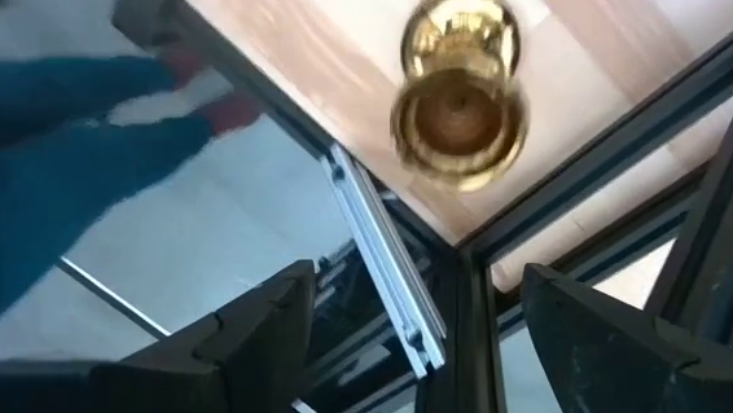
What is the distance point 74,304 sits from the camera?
1.12 meters

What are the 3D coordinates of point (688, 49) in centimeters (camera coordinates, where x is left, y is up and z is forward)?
(-17.5, 8.5, 22.1)

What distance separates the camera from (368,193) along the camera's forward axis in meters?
0.27

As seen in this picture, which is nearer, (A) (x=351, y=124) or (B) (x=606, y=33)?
(B) (x=606, y=33)

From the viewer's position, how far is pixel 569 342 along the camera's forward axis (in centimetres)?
8.3

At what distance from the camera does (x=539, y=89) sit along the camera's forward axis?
248 millimetres

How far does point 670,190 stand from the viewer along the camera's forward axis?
0.812 feet

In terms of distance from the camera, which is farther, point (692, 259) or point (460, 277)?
point (460, 277)

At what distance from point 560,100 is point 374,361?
255 mm

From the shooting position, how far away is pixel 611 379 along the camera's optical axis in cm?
7.0

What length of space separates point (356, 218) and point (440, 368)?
10.1 centimetres

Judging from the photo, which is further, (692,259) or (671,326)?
(692,259)

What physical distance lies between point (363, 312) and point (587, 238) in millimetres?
182

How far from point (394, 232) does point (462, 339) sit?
7.5cm

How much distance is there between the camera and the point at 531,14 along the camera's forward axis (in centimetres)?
23.0

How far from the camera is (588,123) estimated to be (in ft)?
0.82

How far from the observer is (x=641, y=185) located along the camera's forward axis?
26.2cm

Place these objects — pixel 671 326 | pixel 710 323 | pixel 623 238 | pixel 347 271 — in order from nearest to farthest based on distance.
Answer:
pixel 671 326, pixel 710 323, pixel 623 238, pixel 347 271

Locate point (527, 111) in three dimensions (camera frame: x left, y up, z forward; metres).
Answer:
(-0.099, 0.058, 0.254)

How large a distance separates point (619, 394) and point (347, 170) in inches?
8.91

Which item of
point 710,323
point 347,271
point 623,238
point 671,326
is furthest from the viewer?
point 347,271

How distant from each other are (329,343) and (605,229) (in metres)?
0.24

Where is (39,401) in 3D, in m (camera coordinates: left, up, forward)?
(0.027, -0.016, 0.035)
